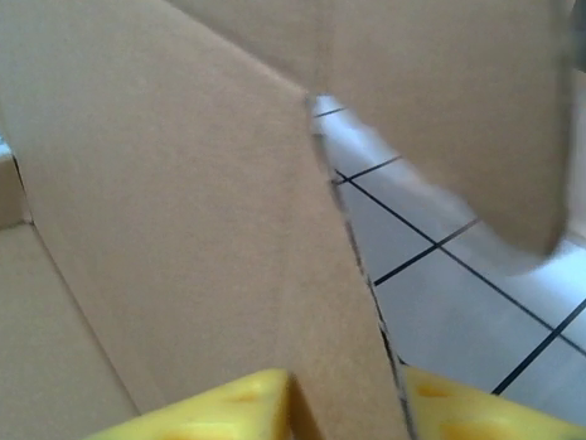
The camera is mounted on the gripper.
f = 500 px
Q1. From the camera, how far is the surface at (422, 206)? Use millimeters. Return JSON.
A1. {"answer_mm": 405}

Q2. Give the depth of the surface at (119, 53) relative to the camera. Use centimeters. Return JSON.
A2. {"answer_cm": 13.3}

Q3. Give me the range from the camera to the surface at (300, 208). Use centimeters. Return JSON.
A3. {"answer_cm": 8.1}

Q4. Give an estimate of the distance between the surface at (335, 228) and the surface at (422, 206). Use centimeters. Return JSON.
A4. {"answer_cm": 34.6}

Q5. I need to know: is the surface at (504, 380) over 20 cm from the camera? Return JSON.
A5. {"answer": true}

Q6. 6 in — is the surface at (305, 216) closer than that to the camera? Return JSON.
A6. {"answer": true}

